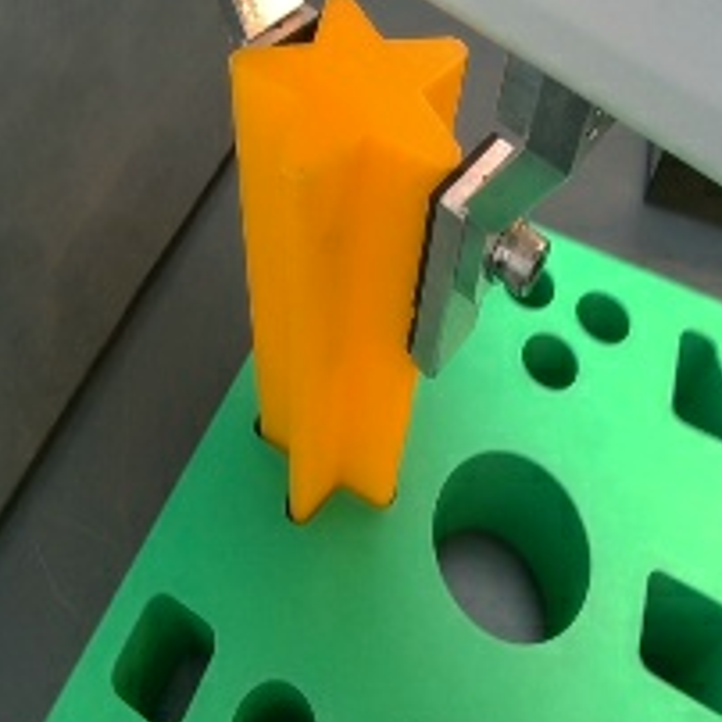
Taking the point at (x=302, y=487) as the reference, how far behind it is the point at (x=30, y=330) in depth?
0.078 m
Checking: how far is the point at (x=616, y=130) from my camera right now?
0.394 m
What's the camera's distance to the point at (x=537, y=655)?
0.181 m
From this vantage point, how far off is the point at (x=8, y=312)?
0.250 m
